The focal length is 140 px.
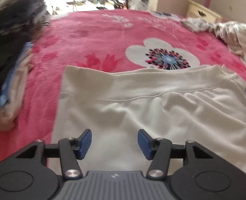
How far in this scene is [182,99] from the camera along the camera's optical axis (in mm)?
249

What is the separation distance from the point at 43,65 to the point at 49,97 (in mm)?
126

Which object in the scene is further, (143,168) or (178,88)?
(178,88)

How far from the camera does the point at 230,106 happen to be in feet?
0.850

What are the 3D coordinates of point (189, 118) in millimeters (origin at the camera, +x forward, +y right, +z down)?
(222, 113, 32)

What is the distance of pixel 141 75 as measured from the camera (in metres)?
0.286

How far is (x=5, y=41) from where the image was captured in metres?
0.246

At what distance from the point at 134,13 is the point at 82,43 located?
1.320ft

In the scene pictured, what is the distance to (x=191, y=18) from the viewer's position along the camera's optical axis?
2.237 feet

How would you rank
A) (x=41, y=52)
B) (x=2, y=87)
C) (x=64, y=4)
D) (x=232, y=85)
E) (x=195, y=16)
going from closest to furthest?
(x=2, y=87) → (x=232, y=85) → (x=41, y=52) → (x=195, y=16) → (x=64, y=4)

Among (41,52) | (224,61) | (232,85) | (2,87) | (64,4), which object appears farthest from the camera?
(64,4)

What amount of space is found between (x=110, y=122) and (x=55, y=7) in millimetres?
2918

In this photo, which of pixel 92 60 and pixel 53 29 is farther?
pixel 53 29

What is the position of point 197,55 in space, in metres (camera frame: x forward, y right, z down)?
(0.431, 0.264, -0.153)

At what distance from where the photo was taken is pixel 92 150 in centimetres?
18.9

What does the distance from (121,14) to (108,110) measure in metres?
0.562

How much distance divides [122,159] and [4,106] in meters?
0.210

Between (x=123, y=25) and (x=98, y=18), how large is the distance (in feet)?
0.443

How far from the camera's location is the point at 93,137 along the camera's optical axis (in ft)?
0.663

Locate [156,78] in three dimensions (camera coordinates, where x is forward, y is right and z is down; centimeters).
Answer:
(28.8, 7.0, -4.3)

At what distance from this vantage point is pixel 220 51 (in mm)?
509

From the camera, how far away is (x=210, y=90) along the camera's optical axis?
28.1 cm
